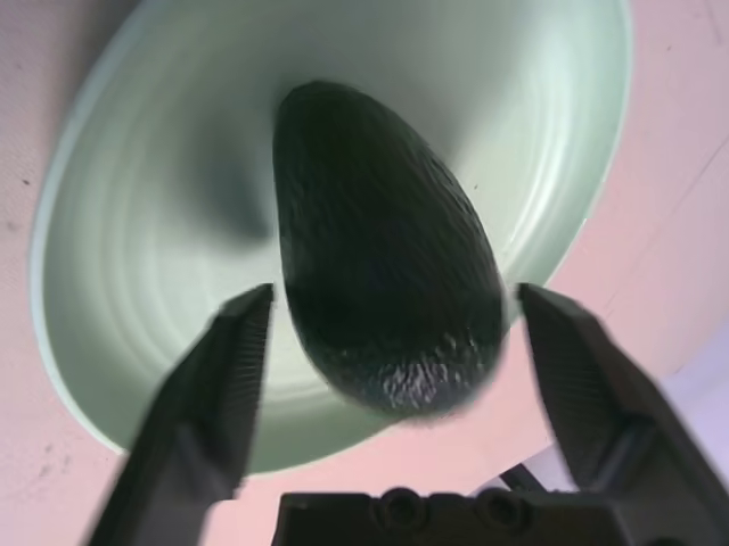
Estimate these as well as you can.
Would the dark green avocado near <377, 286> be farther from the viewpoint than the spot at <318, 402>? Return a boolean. false
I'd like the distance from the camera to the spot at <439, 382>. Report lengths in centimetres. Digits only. 10.7
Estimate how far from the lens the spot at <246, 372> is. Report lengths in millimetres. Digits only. 98
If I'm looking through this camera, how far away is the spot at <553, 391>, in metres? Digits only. 0.106
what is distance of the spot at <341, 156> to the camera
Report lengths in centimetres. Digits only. 10.5
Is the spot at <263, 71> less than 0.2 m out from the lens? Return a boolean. true
